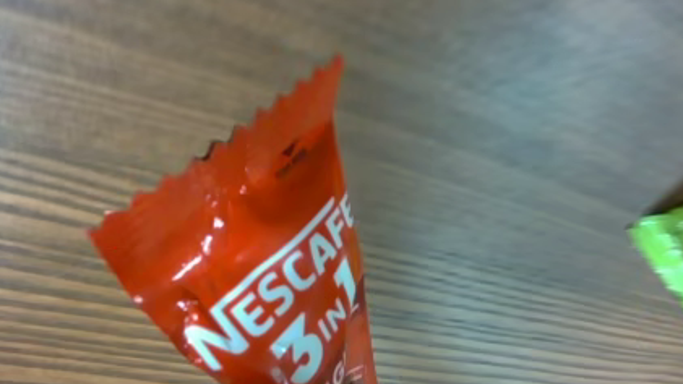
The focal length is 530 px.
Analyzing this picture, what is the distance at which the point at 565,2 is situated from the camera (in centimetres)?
16.5

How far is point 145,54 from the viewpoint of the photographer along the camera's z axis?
0.14 meters

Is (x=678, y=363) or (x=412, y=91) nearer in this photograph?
(x=412, y=91)

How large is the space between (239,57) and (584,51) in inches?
4.42

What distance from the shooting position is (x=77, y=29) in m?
0.14

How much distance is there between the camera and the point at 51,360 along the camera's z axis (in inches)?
7.67

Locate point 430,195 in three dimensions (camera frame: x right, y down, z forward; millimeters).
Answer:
(33, 1, 195)

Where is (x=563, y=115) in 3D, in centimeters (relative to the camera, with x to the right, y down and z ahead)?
(7.8, -2.7, 19.0)

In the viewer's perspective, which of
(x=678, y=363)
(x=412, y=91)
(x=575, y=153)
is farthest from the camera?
(x=678, y=363)

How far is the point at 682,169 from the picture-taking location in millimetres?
222

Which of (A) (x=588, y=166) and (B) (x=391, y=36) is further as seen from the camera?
(A) (x=588, y=166)

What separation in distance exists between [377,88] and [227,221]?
0.371 ft

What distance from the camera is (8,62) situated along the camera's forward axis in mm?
134

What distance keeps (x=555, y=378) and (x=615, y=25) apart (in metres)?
0.20

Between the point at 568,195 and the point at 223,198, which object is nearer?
the point at 223,198

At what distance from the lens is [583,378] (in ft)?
1.00

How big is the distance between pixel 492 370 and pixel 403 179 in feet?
0.47

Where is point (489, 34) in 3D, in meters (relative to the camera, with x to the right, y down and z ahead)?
(0.045, -0.048, 0.165)

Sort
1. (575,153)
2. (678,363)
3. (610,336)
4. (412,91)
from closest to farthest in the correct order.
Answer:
(412,91), (575,153), (610,336), (678,363)

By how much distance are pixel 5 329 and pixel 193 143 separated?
10.1 centimetres

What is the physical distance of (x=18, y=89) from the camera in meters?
0.14

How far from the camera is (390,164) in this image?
0.601ft

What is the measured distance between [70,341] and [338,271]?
16.2 centimetres
